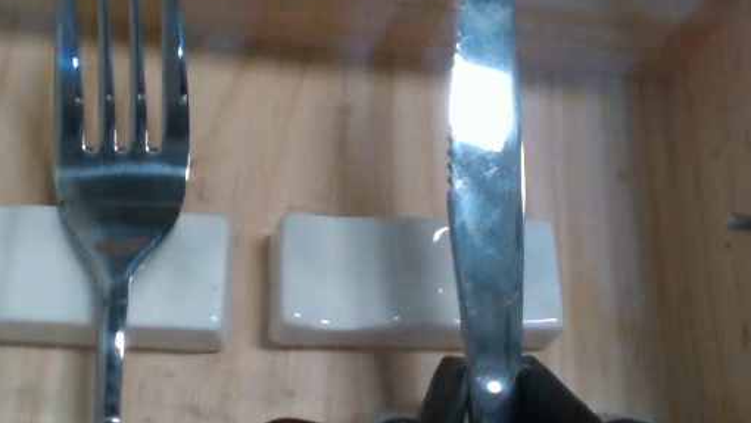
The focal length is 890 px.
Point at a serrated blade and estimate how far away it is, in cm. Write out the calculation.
Position in the image: (485, 199)
Edge pixels: (449, 215), (522, 215)
Size in pixels = 522 − 449 = 73 px
Real size ≈ 1.4 cm
Depth = focal length × real size ÷ size in pixels = 890 × 1.4 ÷ 73 = 17.1 cm
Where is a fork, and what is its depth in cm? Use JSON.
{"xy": [122, 192], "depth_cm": 21.8}
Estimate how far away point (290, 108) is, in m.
0.26
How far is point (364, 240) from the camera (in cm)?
23.0
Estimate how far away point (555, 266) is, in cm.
23.4
